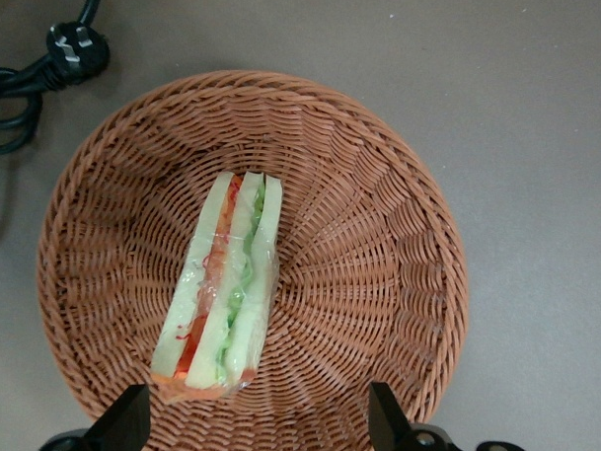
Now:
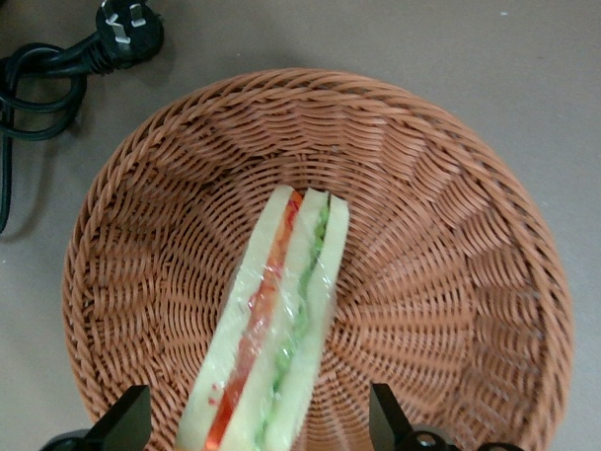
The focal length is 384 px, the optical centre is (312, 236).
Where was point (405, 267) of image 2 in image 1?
[335, 231]
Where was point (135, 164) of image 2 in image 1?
[94, 163]
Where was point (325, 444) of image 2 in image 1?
[286, 394]
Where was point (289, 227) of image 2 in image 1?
[232, 203]
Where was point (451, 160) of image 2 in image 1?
[356, 134]
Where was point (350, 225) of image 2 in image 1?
[285, 199]
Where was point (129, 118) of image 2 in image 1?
[85, 128]
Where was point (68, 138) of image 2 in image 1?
[29, 151]
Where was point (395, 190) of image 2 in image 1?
[320, 167]
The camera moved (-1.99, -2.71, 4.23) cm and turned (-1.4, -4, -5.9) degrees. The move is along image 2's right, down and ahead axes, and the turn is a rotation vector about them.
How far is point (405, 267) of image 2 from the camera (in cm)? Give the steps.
Match in image 1: (335, 231)
Lens distortion: small
Corrected for the turn = (335, 231) rotated by (1.4, 4, 5.9) degrees = (363, 225)
Parallax in x = 363 - 405 = -42 px
Pixels from centre = 363 - 312 = 51 px
Depth = (focal length · move right - pixels from centre · move ahead) / parallax = (384 · (-1.99) - 51 · 4.23) / (-42) = (-764.16 - 215.73) / (-42) = -979.89 / (-42) = 23.3 cm
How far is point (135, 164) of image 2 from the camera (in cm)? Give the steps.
Match in image 1: (94, 163)
Lens distortion: small
Corrected for the turn = (94, 163) rotated by (1.4, 4, 5.9) degrees = (136, 136)
Parallax in y = 136 - 164 = -28 px
Pixels from centre = 136 - 236 = -100 px
Depth = (focal length · move down - pixels from centre · move ahead) / parallax = (384 · (-2.71) - (-100) · 4.23) / (-28) = (-1040.64 - (-423)) / (-28) = -617.64 / (-28) = 22.1 cm
